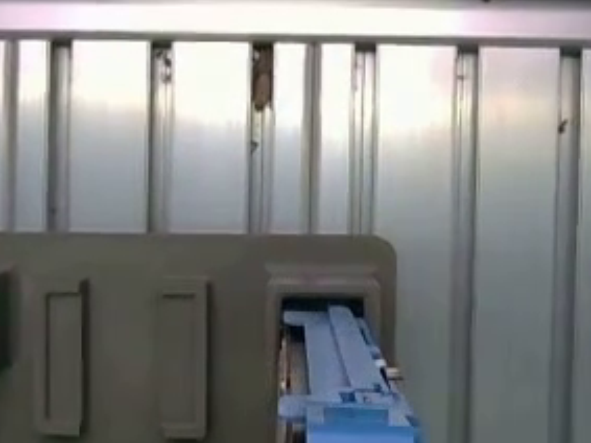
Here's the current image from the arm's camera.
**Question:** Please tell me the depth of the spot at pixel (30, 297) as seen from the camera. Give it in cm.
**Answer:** Measured from the camera, the spot at pixel (30, 297) is 31.6 centimetres away.

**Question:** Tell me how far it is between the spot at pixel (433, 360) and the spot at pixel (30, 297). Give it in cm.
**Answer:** The actual distance between the spot at pixel (433, 360) and the spot at pixel (30, 297) is close to 15.7 centimetres.

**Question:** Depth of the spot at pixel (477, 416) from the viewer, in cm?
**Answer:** The spot at pixel (477, 416) is at a depth of 32.5 centimetres.

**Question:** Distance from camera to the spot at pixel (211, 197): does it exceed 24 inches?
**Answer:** nope

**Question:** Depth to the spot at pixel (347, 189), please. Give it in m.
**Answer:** The spot at pixel (347, 189) lies at roughly 0.323 metres from the camera.

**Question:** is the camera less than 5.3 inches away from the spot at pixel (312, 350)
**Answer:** nope

